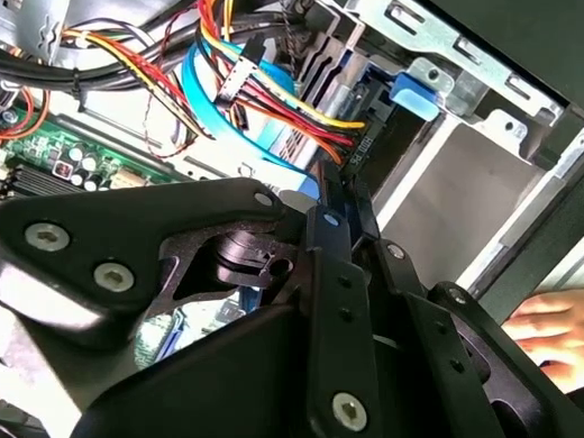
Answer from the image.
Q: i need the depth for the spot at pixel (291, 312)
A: ~8.9 cm
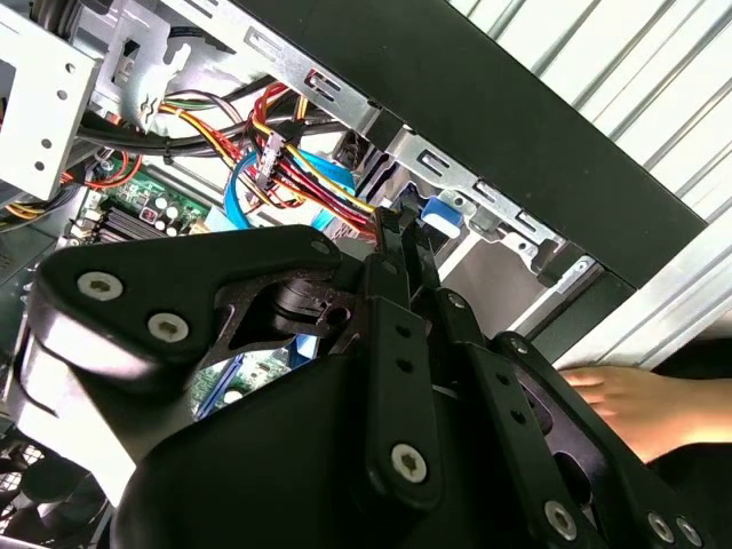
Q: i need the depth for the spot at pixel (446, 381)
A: ~10.6 cm
